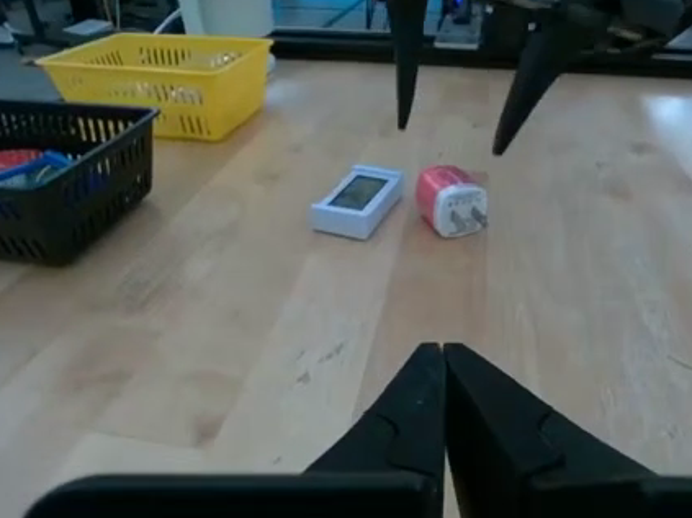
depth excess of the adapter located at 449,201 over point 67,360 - 0.06m
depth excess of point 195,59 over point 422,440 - 0.44m
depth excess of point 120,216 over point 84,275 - 0.04m
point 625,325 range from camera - 0.23m
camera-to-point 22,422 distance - 0.20m
